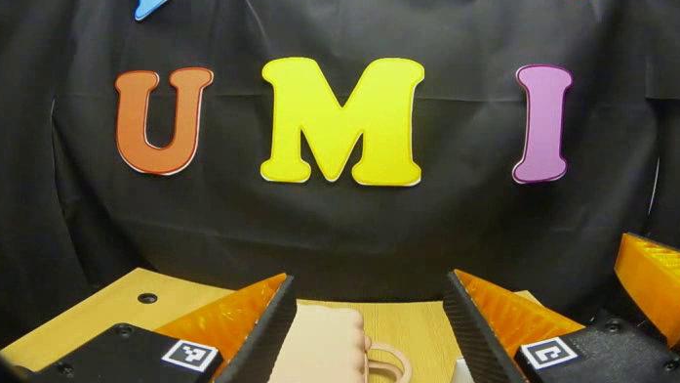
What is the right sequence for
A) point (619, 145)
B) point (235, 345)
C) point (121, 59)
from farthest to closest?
point (121, 59) → point (619, 145) → point (235, 345)

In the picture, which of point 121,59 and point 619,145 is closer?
point 619,145

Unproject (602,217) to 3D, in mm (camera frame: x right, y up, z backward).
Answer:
(664, -110, -596)

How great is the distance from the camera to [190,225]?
2.317ft

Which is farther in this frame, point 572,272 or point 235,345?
point 572,272

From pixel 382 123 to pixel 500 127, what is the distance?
26.1 cm

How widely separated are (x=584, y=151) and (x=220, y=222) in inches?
35.71

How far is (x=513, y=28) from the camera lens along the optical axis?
1.832 ft

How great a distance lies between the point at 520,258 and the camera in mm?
674

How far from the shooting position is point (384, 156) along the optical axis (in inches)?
24.88

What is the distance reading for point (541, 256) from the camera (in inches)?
26.43

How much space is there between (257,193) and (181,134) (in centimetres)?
24.5

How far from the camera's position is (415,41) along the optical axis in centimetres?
58.2

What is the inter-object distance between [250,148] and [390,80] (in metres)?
0.34

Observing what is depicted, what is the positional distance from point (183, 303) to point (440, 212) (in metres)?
0.65

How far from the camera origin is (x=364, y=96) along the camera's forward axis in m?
0.61

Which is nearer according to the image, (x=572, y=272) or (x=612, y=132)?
(x=612, y=132)

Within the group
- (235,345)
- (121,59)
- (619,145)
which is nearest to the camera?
(235,345)

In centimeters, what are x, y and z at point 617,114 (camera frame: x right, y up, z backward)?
(70.7, 19.2, -54.3)

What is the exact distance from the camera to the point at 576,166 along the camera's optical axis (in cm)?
60.9

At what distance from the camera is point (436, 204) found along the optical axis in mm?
646

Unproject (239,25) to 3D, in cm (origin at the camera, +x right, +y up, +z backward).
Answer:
(-24.8, 42.0, -60.3)

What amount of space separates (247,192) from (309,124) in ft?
0.72
